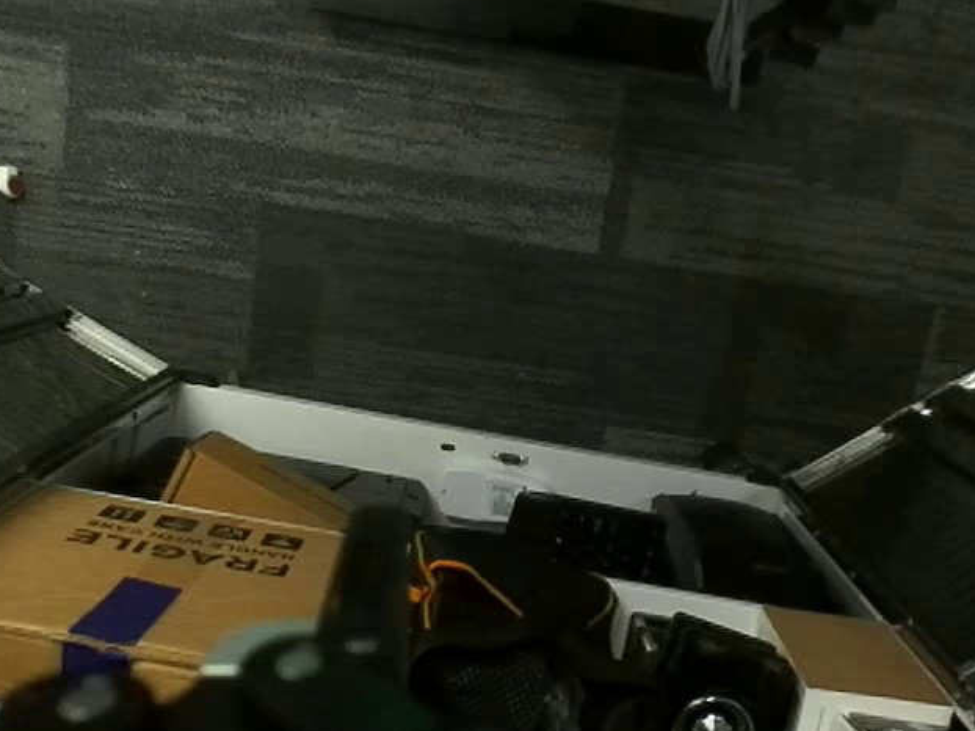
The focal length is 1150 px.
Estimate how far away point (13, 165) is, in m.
1.194
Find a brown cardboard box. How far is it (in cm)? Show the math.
Location: (231, 479)
Edges: (178, 466), (331, 491)
Apparent span = sqrt((331 - 178)^2 + (491 - 466)^2) = 155 px
Physical span: about 12.9 cm
Depth = focal length * physical span / apparent span = 1150 * 12.9 / 155 = 95.7 cm
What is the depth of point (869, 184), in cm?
117.5
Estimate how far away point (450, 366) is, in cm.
121.6
